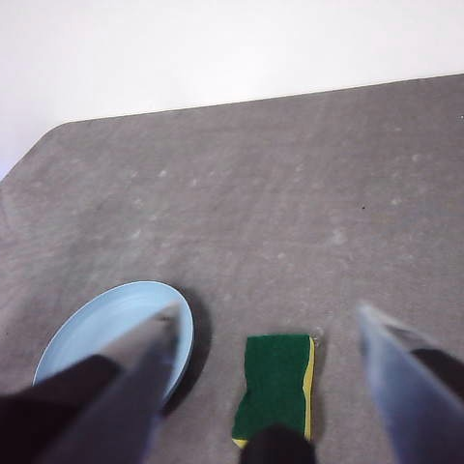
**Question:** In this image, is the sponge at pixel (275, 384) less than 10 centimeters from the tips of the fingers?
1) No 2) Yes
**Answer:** 1

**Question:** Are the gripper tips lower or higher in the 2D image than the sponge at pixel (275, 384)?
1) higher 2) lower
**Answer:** 1

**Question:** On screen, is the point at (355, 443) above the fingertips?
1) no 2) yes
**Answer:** 1

